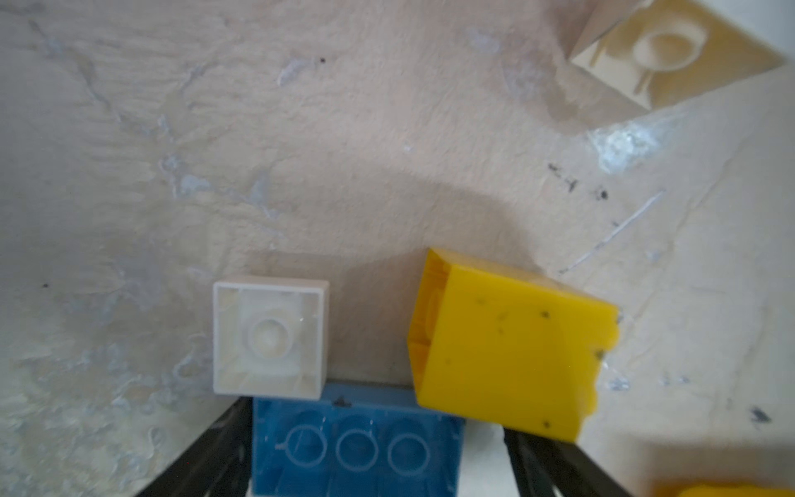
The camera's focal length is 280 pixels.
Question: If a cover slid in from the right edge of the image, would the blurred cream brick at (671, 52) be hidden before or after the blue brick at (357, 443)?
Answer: before

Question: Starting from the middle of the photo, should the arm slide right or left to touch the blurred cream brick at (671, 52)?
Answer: right

